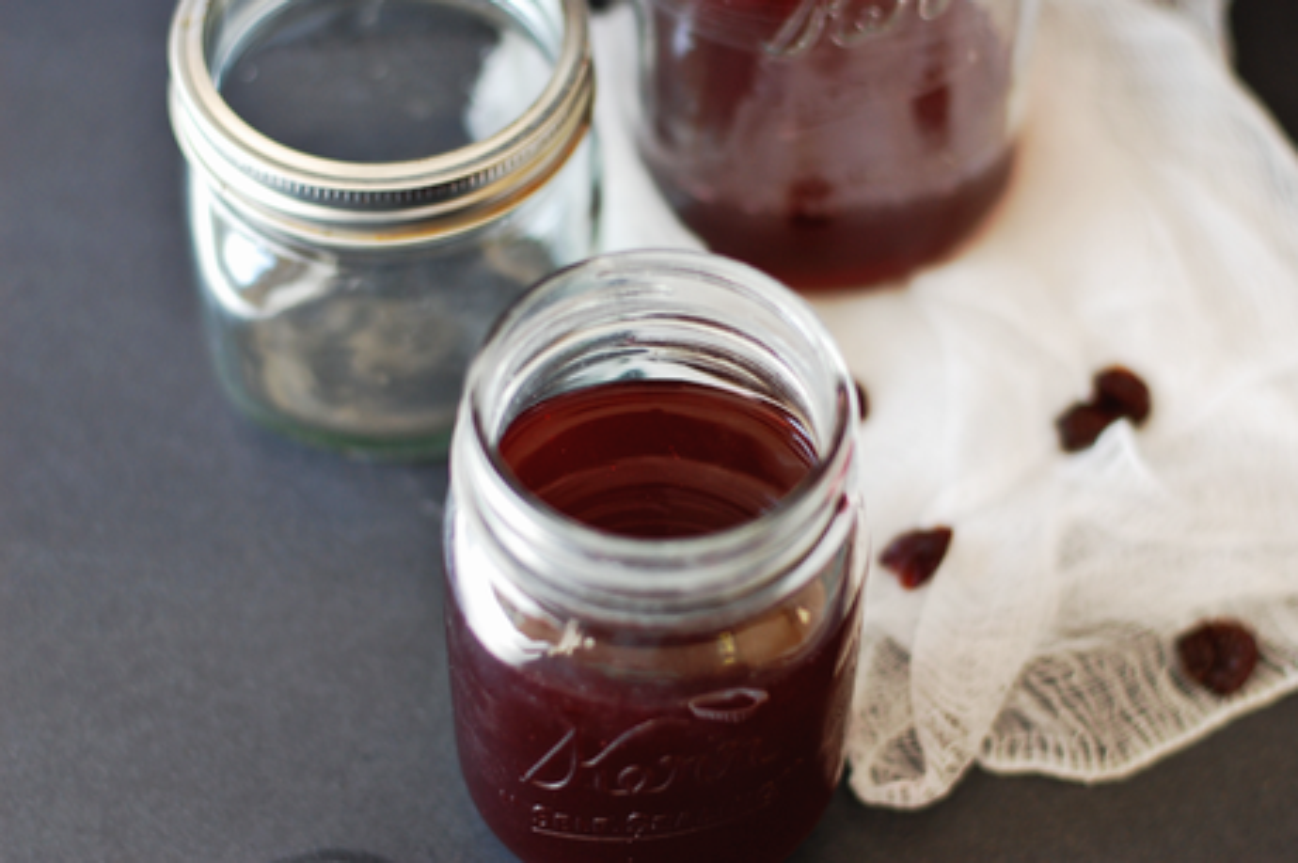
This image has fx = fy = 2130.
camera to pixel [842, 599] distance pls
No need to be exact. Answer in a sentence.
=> In camera coordinates, pixel [842, 599] has a depth of 40 centimetres.
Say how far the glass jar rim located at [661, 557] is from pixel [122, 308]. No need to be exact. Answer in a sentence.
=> The glass jar rim located at [661, 557] and pixel [122, 308] sit about 21 centimetres from each other.
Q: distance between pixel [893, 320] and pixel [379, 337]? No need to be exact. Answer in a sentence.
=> From pixel [893, 320] to pixel [379, 337] it is 12 centimetres.
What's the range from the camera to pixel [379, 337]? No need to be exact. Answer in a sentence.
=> The estimated depth of pixel [379, 337] from the camera is 49 centimetres.
